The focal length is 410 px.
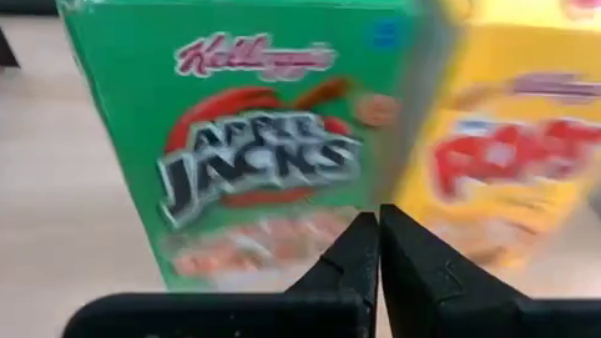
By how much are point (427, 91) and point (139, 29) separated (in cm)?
7.0

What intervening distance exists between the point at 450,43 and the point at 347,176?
52 mm

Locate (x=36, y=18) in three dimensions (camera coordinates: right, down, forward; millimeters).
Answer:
(-336, -194, 539)

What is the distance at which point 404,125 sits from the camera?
115mm

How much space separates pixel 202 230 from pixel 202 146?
3.9 cm

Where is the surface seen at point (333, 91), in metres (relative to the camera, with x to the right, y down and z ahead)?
(0.009, -0.020, 0.102)

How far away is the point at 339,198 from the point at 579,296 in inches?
5.09

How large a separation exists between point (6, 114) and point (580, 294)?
11.80 inches

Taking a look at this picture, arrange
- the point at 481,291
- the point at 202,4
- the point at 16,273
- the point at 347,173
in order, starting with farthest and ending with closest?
the point at 16,273 → the point at 347,173 → the point at 202,4 → the point at 481,291

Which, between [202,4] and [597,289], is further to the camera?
[597,289]

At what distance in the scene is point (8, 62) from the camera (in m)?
0.24

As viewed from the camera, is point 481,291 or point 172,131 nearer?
point 481,291

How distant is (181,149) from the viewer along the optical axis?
11.0 centimetres

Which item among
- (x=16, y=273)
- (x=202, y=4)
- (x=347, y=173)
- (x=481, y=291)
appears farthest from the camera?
(x=16, y=273)

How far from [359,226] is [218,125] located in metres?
0.04

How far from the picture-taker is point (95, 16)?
3.21 inches

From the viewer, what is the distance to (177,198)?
0.410ft

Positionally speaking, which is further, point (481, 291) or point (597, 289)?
point (597, 289)

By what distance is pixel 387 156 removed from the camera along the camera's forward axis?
12.4cm

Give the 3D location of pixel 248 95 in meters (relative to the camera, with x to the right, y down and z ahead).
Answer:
(-0.012, -0.018, 0.100)

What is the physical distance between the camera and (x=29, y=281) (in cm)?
16.8

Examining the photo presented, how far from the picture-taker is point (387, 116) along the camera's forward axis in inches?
4.39

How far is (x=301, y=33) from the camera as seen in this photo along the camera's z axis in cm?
8.9
